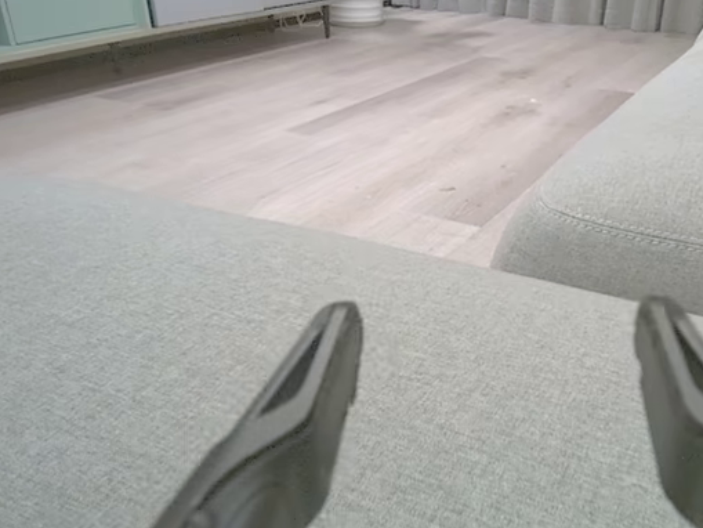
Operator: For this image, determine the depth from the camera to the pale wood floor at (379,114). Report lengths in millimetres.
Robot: 2008 mm from the camera.
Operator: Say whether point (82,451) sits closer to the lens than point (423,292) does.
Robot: yes
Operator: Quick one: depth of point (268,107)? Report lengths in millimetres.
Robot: Its depth is about 2123 mm.
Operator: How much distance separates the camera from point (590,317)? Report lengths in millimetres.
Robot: About 298 mm from the camera.
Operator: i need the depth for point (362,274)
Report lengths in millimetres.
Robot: Its depth is about 355 mm.
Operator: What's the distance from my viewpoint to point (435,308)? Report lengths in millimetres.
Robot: It's roughly 312 mm from the lens.
